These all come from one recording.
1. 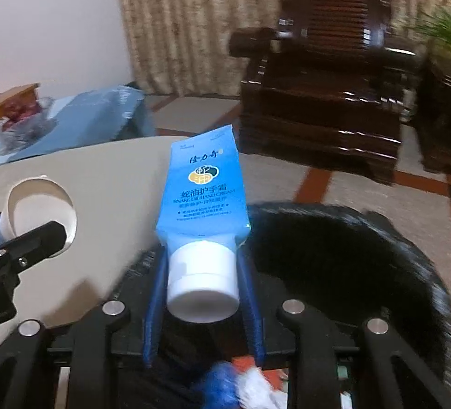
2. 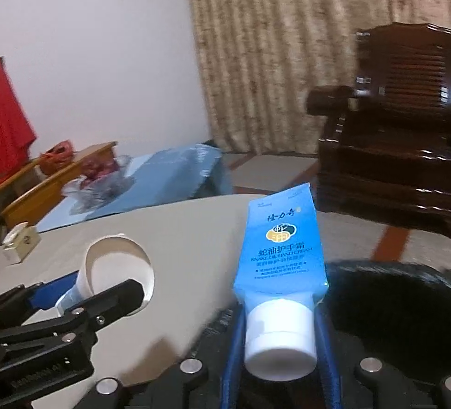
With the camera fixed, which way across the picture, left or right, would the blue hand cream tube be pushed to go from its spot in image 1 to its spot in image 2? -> Right.
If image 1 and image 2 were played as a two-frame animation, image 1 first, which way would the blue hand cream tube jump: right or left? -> Right.
